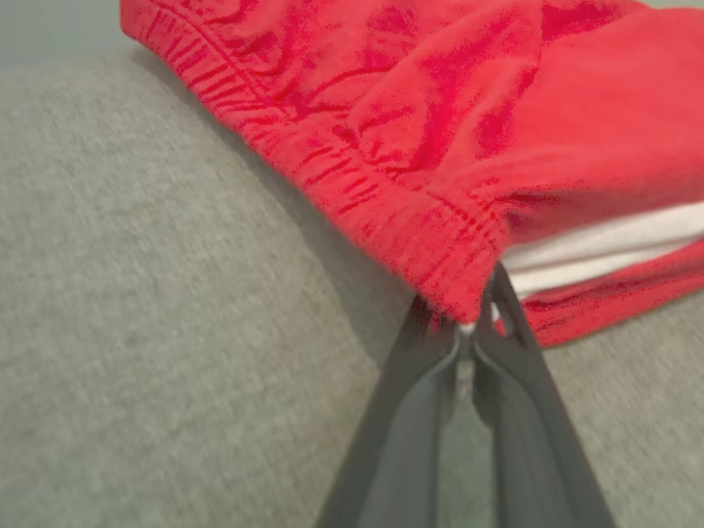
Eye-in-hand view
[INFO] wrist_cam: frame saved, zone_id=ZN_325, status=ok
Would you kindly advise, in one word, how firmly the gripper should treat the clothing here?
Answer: Gently
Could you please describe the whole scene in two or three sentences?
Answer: A red garment with a gathered, elastic-looking edge lies on a grey, textured fabric-like surface, with some white material showing between its layers. Two dark gripper fingers reach in from the bottom of the view and meet at the corner of the garment.
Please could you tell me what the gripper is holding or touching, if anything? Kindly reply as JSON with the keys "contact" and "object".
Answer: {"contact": true, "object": "corner of the red garment"}
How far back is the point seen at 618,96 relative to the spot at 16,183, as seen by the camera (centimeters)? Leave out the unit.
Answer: 2.3
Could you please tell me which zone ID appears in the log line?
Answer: The zone ID in the log line is ZN_325.
